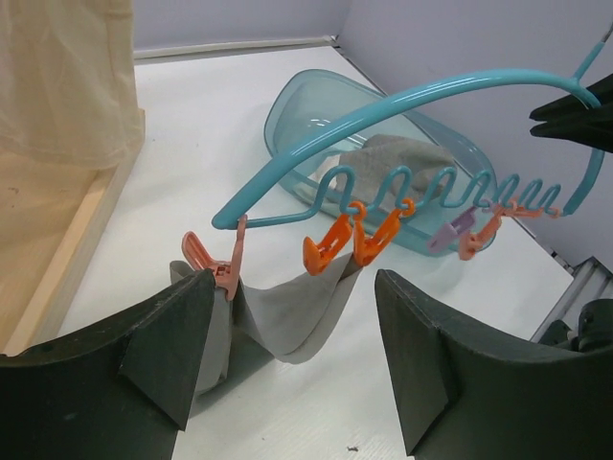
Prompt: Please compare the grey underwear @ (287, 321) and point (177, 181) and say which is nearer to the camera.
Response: The grey underwear @ (287, 321)

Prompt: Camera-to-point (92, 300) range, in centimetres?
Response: 37.5cm

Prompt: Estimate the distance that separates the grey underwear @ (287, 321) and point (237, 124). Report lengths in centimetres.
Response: 41.1cm

